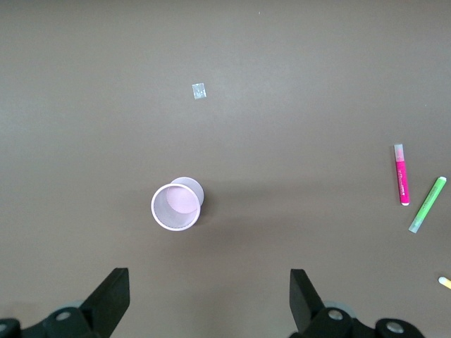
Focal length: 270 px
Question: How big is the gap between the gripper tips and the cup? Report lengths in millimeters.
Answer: around 439 millimetres

